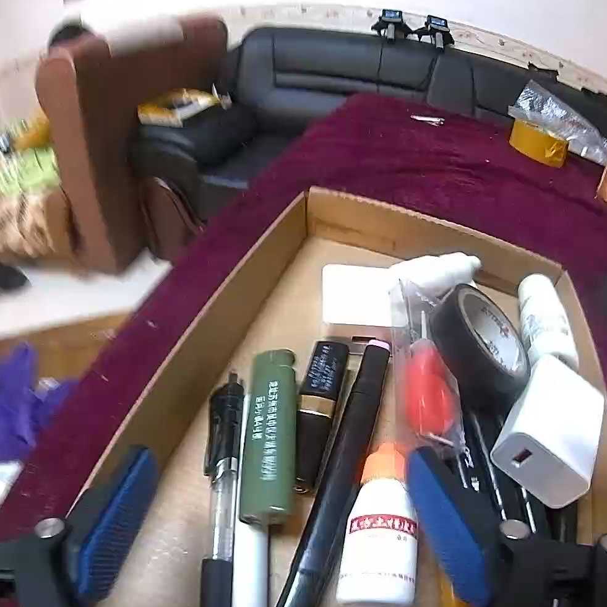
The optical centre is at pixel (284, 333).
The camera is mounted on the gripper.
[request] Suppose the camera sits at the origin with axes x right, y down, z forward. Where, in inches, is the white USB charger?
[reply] 4.2, 1.4, 4.7
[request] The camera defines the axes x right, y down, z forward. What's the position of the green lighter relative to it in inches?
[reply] -0.2, 1.3, 5.8
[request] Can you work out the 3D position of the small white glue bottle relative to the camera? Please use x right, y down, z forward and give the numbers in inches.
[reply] 1.3, 2.5, 4.5
